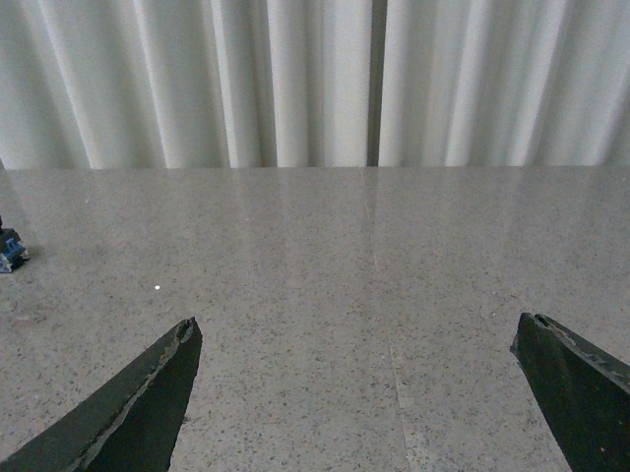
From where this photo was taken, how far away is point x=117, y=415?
2.6 inches
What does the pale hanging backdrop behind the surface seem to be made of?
Fabric
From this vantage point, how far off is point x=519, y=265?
16.3 inches
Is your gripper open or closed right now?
Open
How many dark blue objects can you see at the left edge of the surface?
One
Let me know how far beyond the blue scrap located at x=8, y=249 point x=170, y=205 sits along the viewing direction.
6.0 inches
